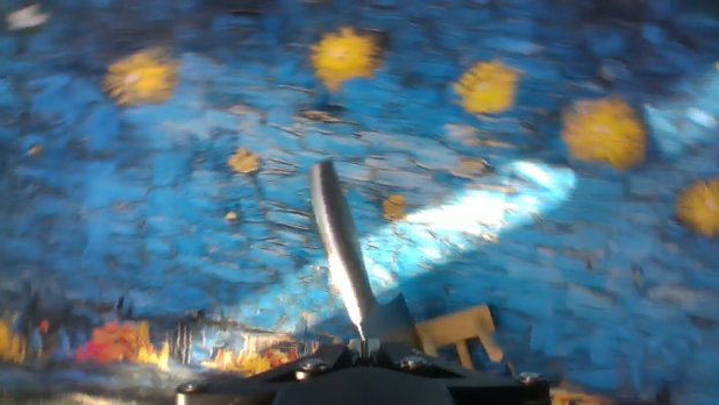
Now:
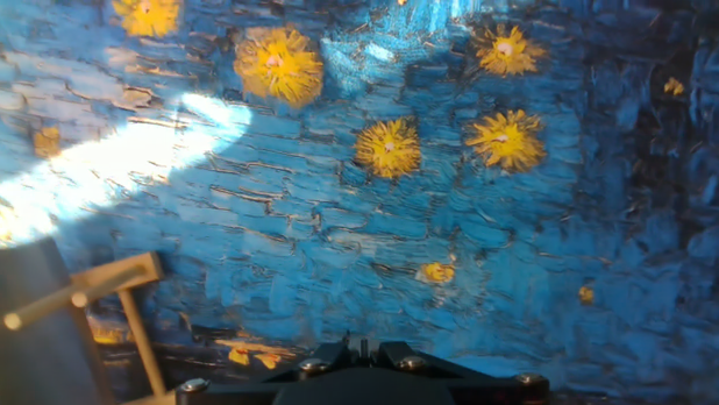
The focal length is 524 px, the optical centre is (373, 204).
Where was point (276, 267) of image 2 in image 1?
[597, 319]
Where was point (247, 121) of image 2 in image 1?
[572, 185]
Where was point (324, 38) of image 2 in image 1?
[647, 107]
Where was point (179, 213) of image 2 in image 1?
[507, 269]
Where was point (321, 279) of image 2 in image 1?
[641, 332]
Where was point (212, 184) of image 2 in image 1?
[537, 242]
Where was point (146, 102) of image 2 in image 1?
[480, 171]
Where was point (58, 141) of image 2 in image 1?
[403, 207]
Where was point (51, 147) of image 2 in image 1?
[397, 212]
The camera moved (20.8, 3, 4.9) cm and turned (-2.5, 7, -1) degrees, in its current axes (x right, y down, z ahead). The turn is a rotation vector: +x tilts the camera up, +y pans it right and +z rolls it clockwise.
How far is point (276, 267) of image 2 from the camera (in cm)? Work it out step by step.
In image 1: (597, 319)
Lens distortion: small
Without the rotation = (597, 319) rotated by (2.5, -7, 1) degrees = (521, 294)
Disparity in x = 521 - 276 = 245 px
Pixels from centre = 521 - 373 = 148 px
Depth = (focal length * move right - pixels from centre * move ahead) / disparity = (524 * 20.8 - 148 * 4.9) / 245 = (10899.2 - 725.2) / 245 = 10174 / 245 = 41.5 cm
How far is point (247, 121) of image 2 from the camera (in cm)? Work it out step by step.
In image 1: (572, 185)
Lens distortion: small
Without the rotation = (572, 185) rotated by (2.5, -7, 1) degrees = (503, 166)
Disparity in x = 503 - 247 = 256 px
Pixels from centre = 503 - 373 = 130 px
Depth = (focal length * move right - pixels from centre * move ahead) / disparity = (524 * 20.8 - 130 * 4.9) / 256 = (10899.2 - 637) / 256 = 10262.2 / 256 = 40.1 cm
